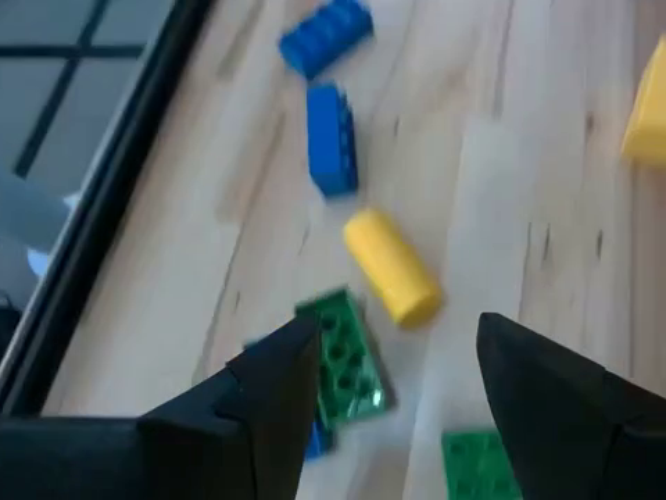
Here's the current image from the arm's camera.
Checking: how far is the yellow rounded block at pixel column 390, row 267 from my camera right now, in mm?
233 millimetres

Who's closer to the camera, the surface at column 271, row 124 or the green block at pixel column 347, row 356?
The green block at pixel column 347, row 356

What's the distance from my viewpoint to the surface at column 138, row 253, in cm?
32 centimetres

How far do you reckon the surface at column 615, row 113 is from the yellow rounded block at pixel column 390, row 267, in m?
0.17 metres

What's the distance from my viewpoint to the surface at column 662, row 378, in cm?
20 centimetres

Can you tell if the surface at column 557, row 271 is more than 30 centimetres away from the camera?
No

